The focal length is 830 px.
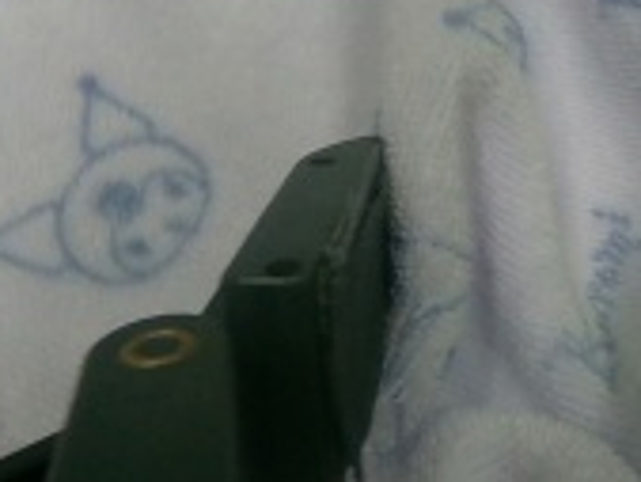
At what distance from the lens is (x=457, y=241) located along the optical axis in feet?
0.327

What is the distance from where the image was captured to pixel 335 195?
3.58 inches

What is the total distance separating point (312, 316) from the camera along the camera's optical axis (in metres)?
0.076

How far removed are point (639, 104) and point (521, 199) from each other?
0.96 inches

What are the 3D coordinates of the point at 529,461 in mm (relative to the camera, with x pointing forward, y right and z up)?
(90, 23, -25)

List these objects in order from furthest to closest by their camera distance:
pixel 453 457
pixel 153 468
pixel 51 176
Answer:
1. pixel 51 176
2. pixel 453 457
3. pixel 153 468

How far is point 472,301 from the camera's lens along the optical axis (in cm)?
10.0

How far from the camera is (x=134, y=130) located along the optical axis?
0.123 m

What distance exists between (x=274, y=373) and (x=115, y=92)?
63mm

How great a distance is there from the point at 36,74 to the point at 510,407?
3.17 inches

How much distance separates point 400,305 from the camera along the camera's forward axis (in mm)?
99

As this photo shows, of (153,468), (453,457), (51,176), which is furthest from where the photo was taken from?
(51,176)

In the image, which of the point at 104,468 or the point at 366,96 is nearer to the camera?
the point at 104,468

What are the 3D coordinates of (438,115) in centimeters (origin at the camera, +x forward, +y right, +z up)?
(10.3, 1.5, 1.6)

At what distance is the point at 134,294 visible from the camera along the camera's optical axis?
0.113 m

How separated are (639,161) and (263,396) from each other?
6.1cm

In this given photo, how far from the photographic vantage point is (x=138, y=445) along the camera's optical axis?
65 millimetres

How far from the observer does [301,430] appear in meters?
0.079

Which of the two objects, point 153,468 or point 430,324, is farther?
point 430,324

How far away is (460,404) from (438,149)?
1.22 inches

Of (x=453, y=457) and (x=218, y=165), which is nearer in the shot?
(x=453, y=457)

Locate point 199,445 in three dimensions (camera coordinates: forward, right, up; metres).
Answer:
(0.064, -0.008, -0.015)

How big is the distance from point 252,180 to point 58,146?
0.025m
